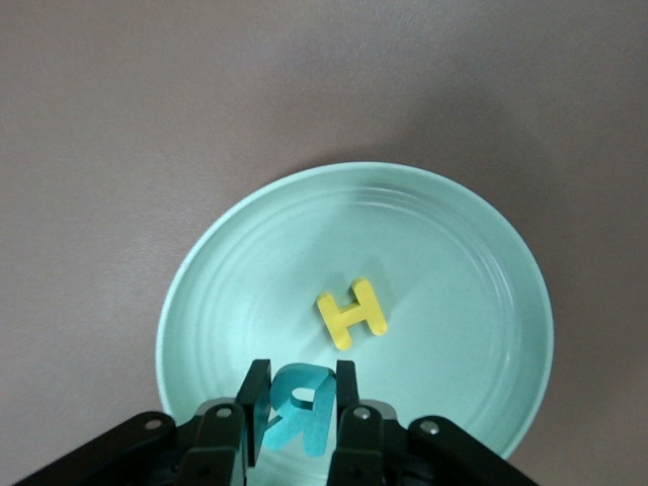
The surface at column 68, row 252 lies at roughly 202 millimetres from the camera.
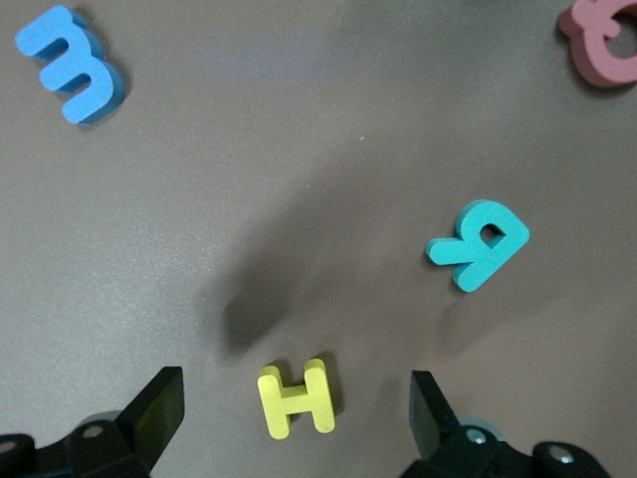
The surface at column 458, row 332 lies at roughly 163 millimetres from the camera.
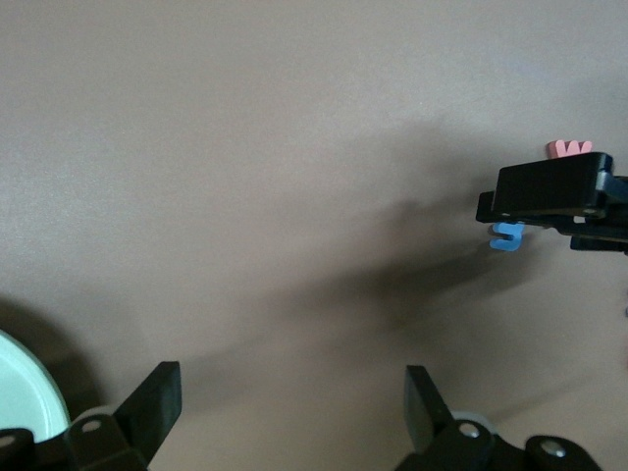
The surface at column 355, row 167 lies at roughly 294 millimetres from the camera.
